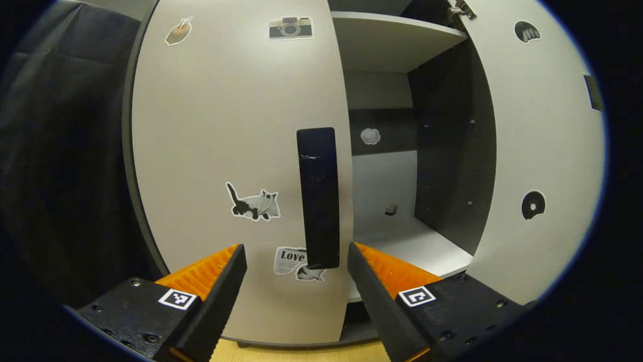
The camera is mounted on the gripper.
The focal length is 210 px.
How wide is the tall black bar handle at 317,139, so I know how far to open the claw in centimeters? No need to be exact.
3

